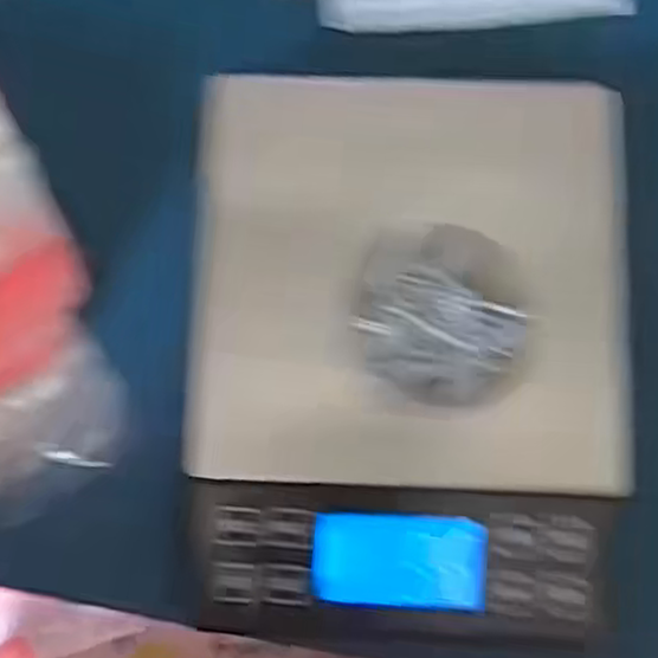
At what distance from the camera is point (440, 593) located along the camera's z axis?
12.79 inches

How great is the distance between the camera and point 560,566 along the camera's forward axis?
32.4cm

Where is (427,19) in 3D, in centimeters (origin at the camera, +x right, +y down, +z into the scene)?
(4.4, -13.8, 37.5)

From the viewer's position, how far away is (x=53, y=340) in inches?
13.42

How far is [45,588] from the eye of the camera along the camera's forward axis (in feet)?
1.116

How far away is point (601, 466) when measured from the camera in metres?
0.318

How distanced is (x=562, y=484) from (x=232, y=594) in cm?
13.1

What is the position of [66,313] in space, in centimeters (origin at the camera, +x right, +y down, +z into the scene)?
(-10.7, -0.7, 34.3)

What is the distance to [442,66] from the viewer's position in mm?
392

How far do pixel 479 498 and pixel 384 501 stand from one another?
0.036 m

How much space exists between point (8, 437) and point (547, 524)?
8.33 inches

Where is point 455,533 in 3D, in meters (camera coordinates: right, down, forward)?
(0.048, 0.077, 0.325)

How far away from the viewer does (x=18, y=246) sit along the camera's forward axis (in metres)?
0.327

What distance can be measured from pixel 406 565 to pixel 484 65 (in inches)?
8.93

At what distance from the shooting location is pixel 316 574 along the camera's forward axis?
32.4cm

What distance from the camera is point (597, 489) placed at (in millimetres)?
318
